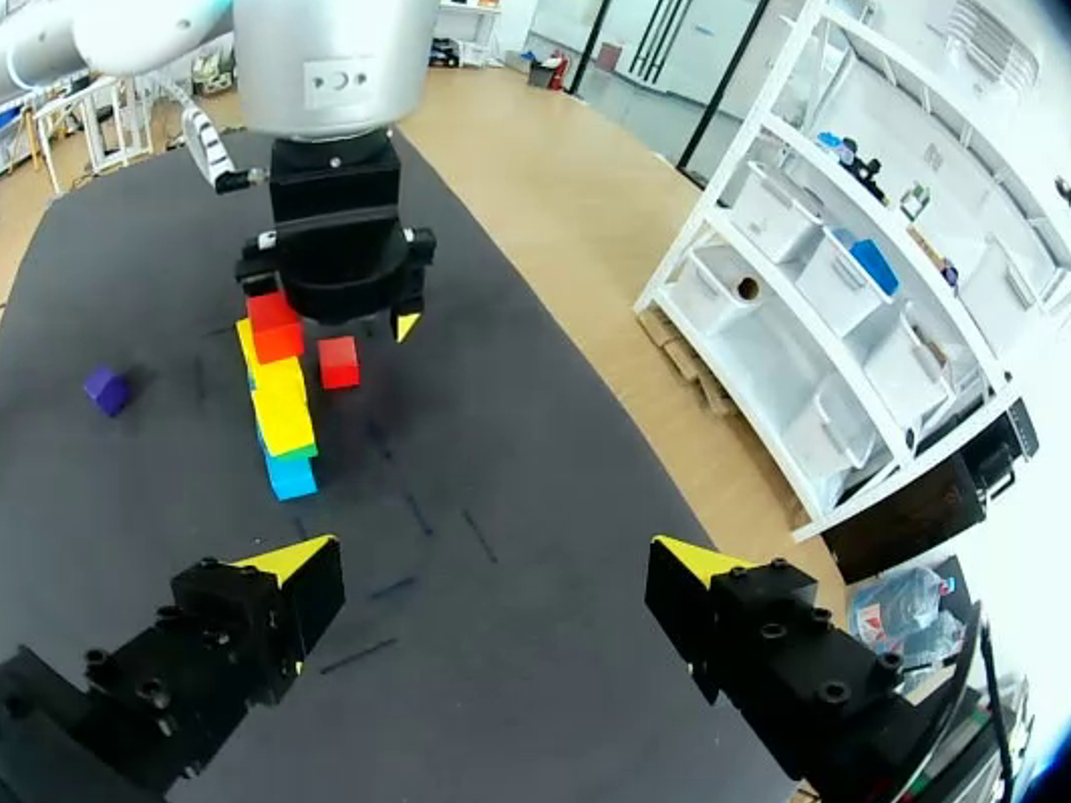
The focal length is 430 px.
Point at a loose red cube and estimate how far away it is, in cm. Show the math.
Pixel: (339, 361)
Edges: (336, 336), (341, 389)
Size in the image = sqrt((341 - 336)^2 + (389 - 336)^2) = 53 px
Real size: about 4.2 cm
Distance = focal length * real size / size in the image = 430 * 4.2 / 53 = 34.1 cm
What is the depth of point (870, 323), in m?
1.089
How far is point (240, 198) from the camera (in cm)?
43.7
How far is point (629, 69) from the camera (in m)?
2.579
